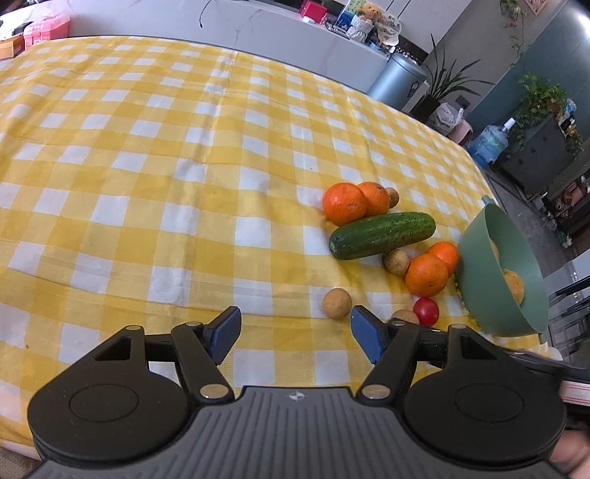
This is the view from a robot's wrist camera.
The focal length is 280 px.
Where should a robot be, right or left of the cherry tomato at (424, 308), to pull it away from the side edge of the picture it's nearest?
Left.

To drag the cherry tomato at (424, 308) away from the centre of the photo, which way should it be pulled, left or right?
Right.

